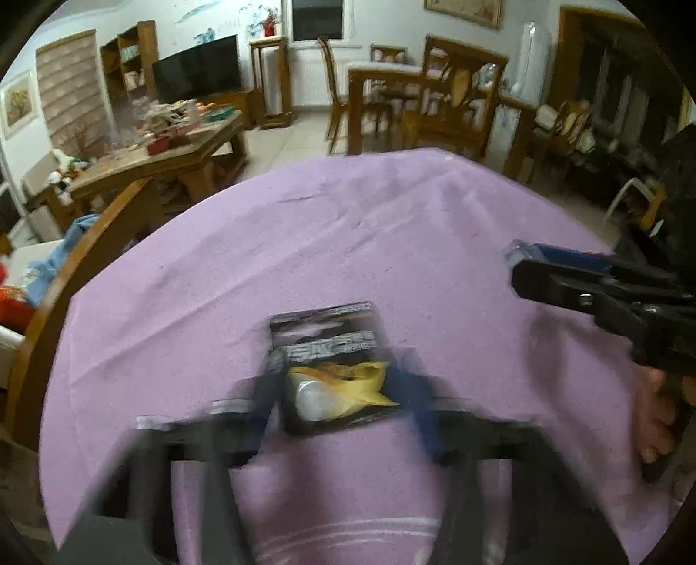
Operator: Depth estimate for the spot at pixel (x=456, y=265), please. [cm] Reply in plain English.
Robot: The spot at pixel (x=456, y=265) is at a depth of 16.8 centimetres.
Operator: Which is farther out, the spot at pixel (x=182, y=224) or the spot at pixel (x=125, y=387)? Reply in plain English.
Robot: Comparing how far the spot at pixel (x=182, y=224) and the spot at pixel (x=125, y=387) are from the camera, the farther is the spot at pixel (x=182, y=224).
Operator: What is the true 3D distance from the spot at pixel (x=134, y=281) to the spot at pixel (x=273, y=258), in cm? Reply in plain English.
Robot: The spot at pixel (x=273, y=258) lies at a distance from the spot at pixel (x=134, y=281) of about 10.2 centimetres.
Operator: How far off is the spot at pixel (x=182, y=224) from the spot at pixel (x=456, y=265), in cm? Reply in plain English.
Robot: The estimated distance from the spot at pixel (x=182, y=224) to the spot at pixel (x=456, y=265) is 20.6 centimetres.
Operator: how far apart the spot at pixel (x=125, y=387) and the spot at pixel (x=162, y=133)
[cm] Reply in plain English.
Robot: Taking depth into account, the spot at pixel (x=125, y=387) and the spot at pixel (x=162, y=133) are 192.3 centimetres apart.
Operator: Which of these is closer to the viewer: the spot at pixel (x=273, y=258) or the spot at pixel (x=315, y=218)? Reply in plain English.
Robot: Comparing how far the spot at pixel (x=273, y=258) and the spot at pixel (x=315, y=218) are from the camera, the nearer is the spot at pixel (x=273, y=258).
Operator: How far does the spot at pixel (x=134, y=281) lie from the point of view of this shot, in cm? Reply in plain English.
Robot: From where the picture was taken, the spot at pixel (x=134, y=281) is about 14.2 centimetres away.
